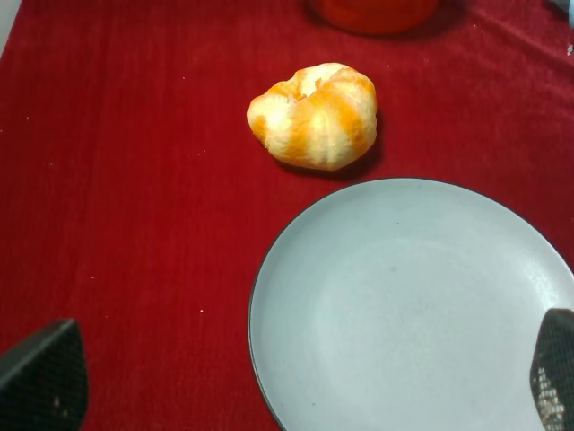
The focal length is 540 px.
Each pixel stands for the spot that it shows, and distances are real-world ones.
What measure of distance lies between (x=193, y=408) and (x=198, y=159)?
19.9 centimetres

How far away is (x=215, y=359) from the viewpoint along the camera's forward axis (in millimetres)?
361

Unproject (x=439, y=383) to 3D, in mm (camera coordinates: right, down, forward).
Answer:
(98, 108, 350)

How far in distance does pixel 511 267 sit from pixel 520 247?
0.016 metres

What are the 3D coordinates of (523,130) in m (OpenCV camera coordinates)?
(0.202, -0.070, 0.467)

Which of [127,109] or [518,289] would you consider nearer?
[518,289]

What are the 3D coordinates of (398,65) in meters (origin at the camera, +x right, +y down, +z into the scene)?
(0.105, -0.137, 0.511)

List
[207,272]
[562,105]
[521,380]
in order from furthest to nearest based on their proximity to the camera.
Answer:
[562,105], [207,272], [521,380]

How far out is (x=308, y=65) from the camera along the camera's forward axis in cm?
51.3

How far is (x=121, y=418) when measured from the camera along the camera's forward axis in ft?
1.121

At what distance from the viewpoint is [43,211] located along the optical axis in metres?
0.427

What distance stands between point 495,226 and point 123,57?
366 millimetres

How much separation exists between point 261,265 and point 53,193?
18.5 centimetres

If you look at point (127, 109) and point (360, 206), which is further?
point (127, 109)

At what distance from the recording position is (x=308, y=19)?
0.549m

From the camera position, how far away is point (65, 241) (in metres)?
0.412

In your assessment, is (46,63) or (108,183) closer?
(108,183)

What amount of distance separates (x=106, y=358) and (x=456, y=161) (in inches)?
12.04

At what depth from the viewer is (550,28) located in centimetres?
53.7

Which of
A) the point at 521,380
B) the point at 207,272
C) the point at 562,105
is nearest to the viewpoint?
the point at 521,380

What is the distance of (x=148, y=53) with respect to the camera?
52.4 centimetres

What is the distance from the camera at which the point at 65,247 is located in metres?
0.409

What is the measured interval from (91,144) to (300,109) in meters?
0.181
